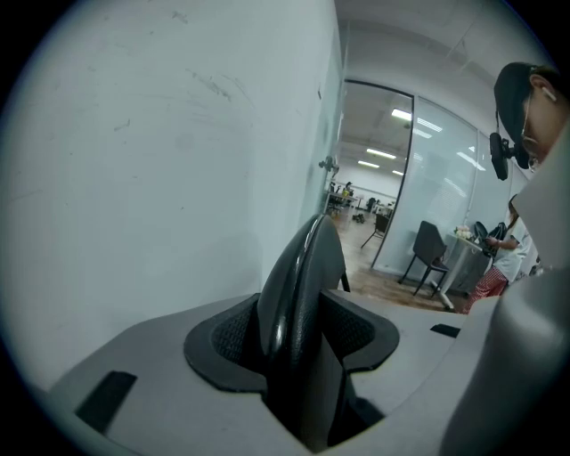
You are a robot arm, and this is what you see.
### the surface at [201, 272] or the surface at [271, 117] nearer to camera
the surface at [201, 272]

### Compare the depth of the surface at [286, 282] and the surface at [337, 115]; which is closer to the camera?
the surface at [286, 282]

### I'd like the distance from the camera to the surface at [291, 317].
8.0 cm

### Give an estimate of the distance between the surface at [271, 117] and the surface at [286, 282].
40.0 cm

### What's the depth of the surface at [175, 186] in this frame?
15.2 cm

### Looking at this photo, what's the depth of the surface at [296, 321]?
7.9 cm

